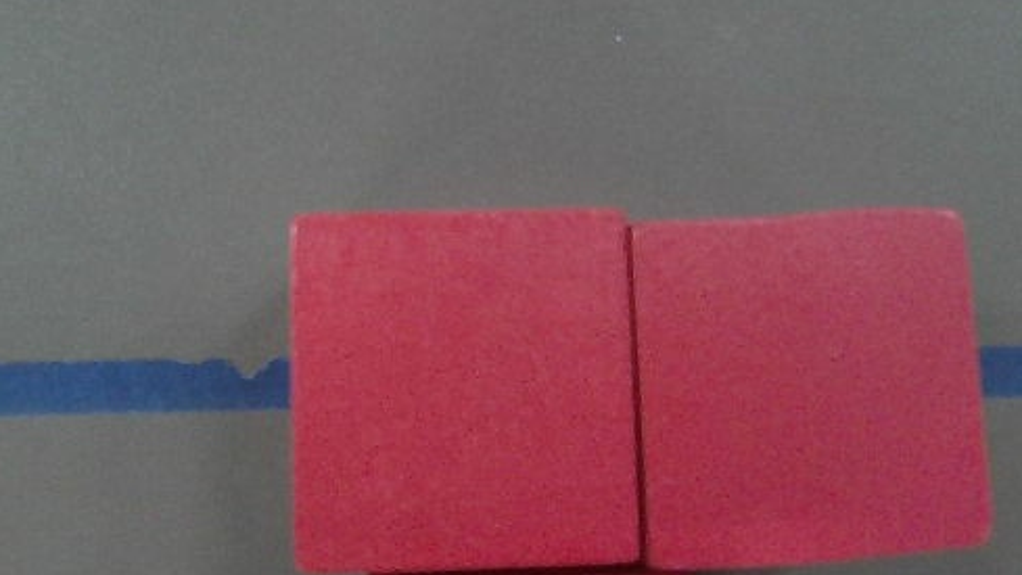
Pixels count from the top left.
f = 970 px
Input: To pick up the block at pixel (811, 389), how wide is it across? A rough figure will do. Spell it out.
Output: five centimetres
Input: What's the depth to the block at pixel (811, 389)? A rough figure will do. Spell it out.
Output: fourteen centimetres
